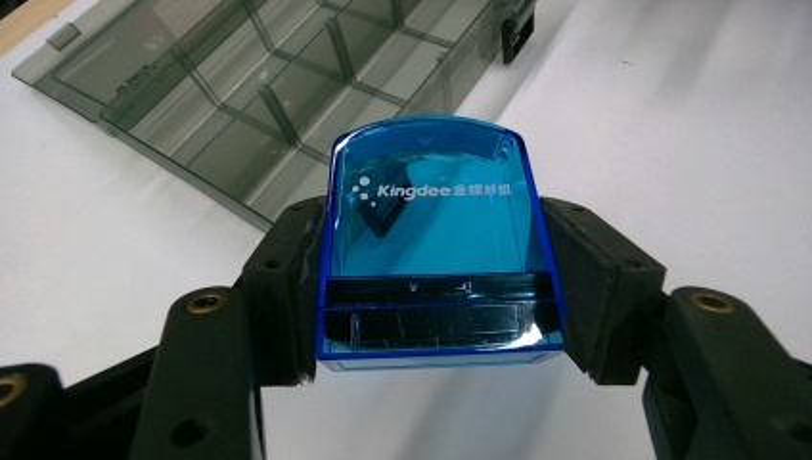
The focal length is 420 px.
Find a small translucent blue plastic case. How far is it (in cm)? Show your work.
Pixel: (441, 290)
Edges: (324, 245), (546, 237)
Apparent size = sqrt((546 - 324)**2 + (245 - 237)**2) = 222 px
True size ~ 5.1 cm
Depth = focal length * true size / apparent size = 420 * 5.1 / 222 = 9.6 cm
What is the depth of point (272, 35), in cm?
25.0
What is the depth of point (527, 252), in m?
0.09
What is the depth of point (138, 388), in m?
0.07
